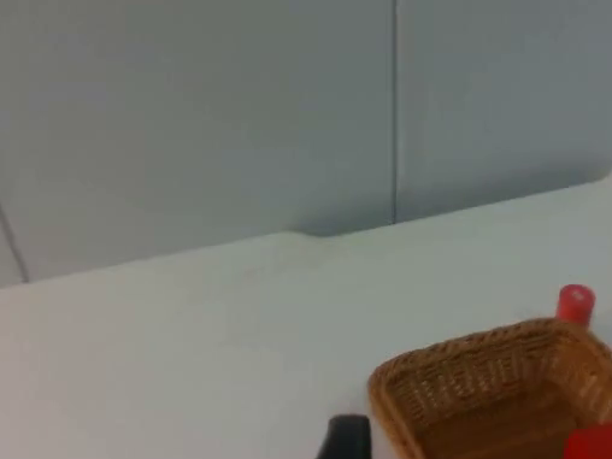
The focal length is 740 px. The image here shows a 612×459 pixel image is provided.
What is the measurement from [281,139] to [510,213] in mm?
278

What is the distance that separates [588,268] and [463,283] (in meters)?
0.132

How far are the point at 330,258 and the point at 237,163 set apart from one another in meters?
0.141

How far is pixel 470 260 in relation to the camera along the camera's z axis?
2.536 ft

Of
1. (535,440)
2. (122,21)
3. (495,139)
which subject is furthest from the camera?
(495,139)

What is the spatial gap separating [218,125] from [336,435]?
0.642 metres

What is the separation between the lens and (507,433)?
567 mm

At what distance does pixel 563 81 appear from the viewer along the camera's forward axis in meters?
0.831

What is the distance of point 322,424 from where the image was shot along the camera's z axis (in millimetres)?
602

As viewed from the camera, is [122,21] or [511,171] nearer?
[122,21]

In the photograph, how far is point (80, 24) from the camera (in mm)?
668

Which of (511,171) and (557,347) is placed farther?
(511,171)

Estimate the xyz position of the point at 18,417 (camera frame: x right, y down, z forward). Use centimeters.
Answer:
(-24.2, 15.9, 63.5)

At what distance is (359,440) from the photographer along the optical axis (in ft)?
0.440

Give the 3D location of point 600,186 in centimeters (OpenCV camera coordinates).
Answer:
(35.4, -5.2, 88.0)

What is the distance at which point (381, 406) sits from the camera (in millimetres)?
530

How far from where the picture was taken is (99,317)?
0.736m

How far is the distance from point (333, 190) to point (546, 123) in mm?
263

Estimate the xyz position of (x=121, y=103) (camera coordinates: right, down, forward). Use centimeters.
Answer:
(-17.4, -11.9, 71.9)

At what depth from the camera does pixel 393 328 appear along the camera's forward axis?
0.693m

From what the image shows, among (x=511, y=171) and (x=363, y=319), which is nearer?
(x=363, y=319)

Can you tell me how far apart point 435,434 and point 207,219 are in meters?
0.364

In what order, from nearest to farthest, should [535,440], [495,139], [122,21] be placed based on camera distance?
[535,440], [122,21], [495,139]
